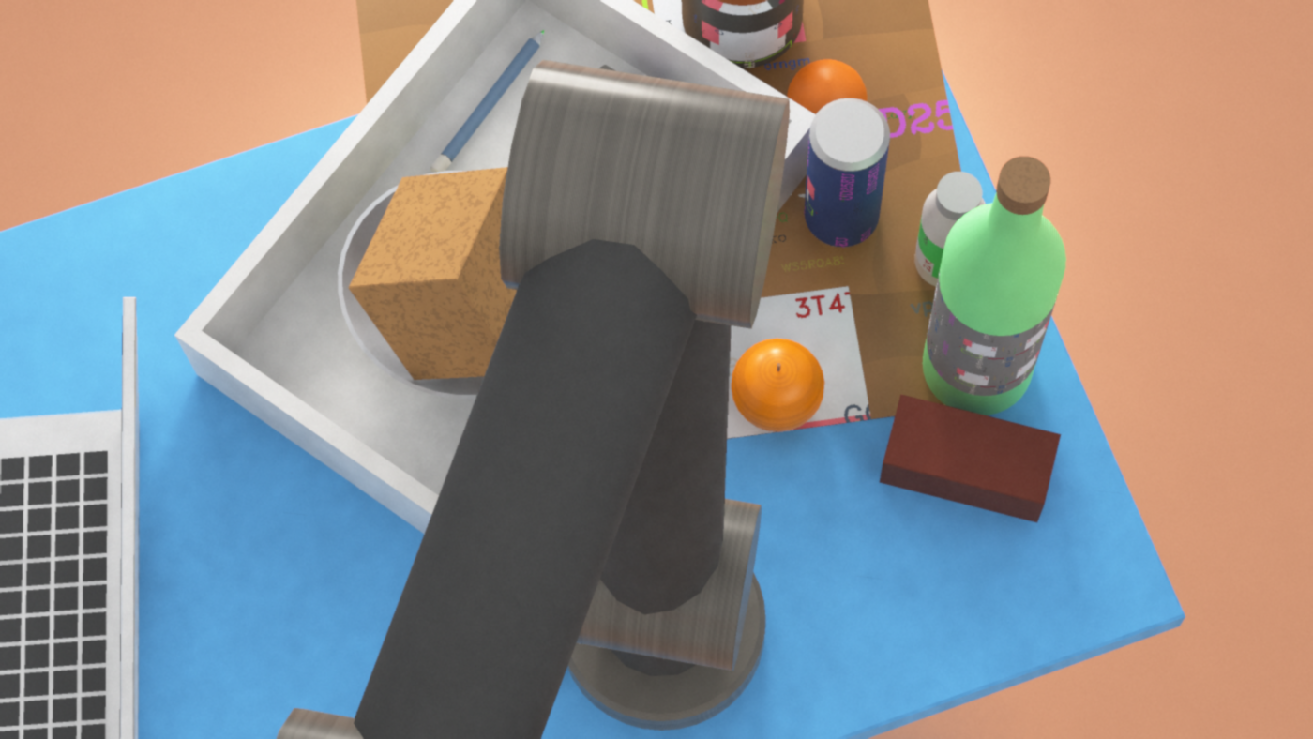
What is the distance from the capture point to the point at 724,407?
1.31 metres

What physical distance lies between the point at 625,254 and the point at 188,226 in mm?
778

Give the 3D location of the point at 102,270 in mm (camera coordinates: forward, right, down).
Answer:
(1794, -392, -70)

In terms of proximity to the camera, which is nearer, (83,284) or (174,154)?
(83,284)

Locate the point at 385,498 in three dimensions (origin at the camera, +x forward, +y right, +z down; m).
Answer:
(1.699, -0.181, 0.086)

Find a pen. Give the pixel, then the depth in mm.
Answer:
(487, 104), 1817 mm

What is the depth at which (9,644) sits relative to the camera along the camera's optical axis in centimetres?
168.6

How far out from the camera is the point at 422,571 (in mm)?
1093

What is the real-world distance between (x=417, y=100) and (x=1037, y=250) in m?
0.49

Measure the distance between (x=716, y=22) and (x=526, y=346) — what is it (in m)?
0.72

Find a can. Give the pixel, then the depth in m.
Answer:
(846,172), 1.664 m

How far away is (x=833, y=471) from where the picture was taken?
1726mm

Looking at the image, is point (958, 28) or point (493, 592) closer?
point (493, 592)

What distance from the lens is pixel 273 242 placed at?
171.5 centimetres

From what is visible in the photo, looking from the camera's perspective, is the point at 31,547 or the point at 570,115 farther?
the point at 31,547

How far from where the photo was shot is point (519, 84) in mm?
1833

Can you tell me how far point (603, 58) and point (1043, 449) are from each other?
43.5 cm

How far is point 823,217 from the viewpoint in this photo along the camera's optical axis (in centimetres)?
174.1

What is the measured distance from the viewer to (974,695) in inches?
66.15
